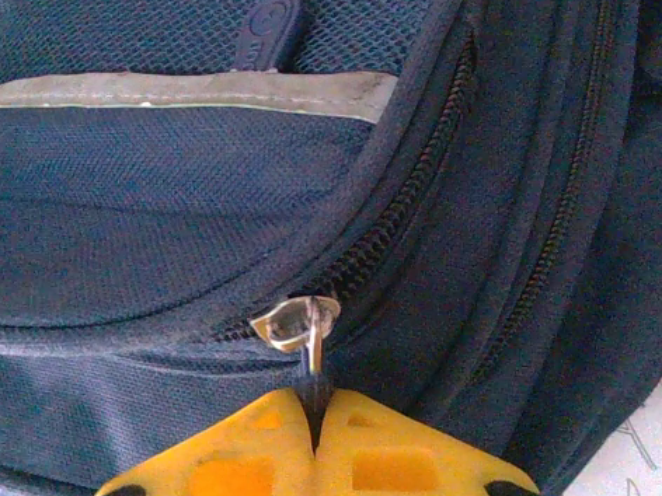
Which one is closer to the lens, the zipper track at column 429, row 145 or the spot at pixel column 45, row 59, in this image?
the zipper track at column 429, row 145

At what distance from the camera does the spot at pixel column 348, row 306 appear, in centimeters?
8.7 centimeters

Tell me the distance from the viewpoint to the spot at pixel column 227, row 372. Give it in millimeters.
100 millimeters

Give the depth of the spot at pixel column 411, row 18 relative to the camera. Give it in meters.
0.094 meters

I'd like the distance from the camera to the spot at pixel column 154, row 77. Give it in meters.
0.110 meters

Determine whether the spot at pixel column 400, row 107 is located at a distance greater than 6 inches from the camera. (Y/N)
N

